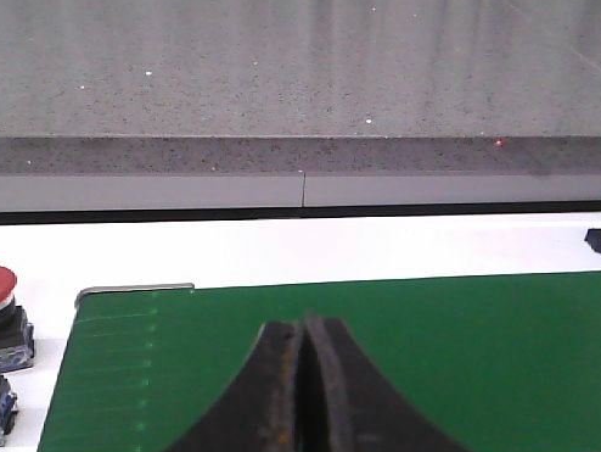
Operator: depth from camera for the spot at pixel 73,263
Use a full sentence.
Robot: The depth of the spot at pixel 73,263 is 54.7 centimeters.
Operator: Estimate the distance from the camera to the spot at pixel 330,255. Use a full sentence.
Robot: From where the picture was taken, the spot at pixel 330,255 is about 57.5 centimeters away.
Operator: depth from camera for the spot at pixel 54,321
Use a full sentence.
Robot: From where the picture was taken, the spot at pixel 54,321 is about 48.6 centimeters away.
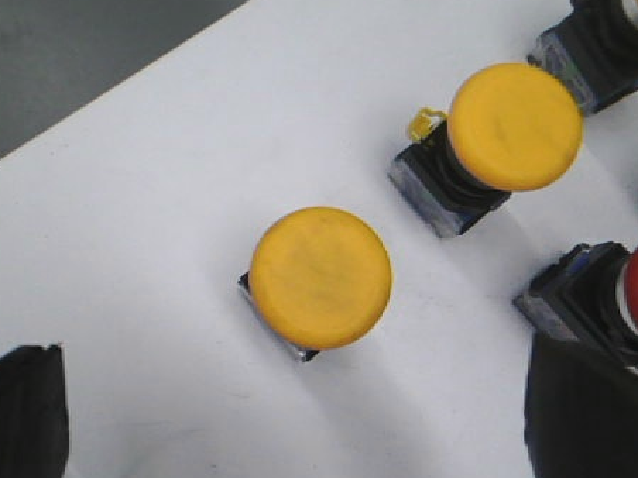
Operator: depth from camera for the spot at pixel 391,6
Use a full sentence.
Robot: The depth of the spot at pixel 391,6 is 28.2 centimeters.
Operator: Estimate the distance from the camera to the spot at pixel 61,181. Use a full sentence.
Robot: From where the picture was taken, the spot at pixel 61,181 is about 25.2 centimeters away.
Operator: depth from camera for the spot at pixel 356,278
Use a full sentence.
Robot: From where the picture was taken, the spot at pixel 356,278 is about 18.5 centimeters away.
